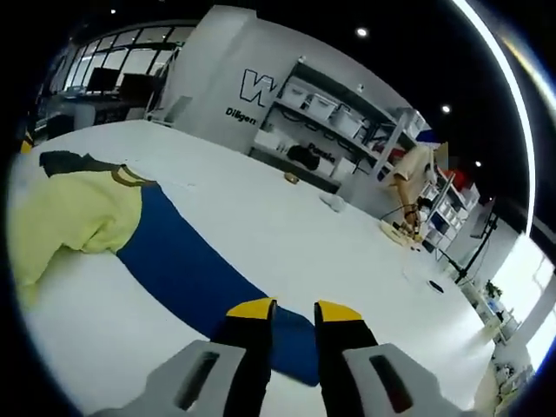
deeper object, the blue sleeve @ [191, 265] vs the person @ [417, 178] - The person.
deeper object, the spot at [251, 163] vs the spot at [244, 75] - The spot at [244, 75].
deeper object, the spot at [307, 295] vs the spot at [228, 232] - The spot at [228, 232].
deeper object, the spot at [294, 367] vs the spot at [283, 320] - The spot at [283, 320].
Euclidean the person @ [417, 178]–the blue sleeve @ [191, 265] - 1417 millimetres.
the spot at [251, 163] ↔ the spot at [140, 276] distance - 752 millimetres.
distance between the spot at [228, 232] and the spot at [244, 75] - 2607 millimetres.
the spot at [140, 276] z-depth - 161 millimetres.
